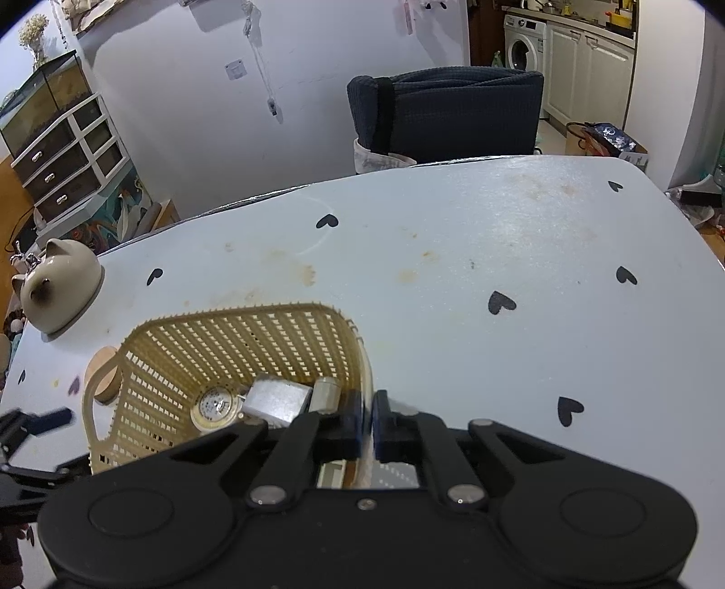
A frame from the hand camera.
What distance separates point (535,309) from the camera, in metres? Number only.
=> 0.28
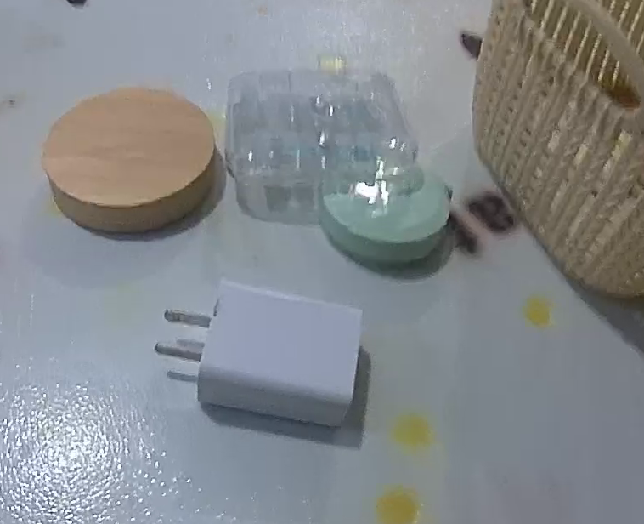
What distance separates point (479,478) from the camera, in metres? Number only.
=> 0.20
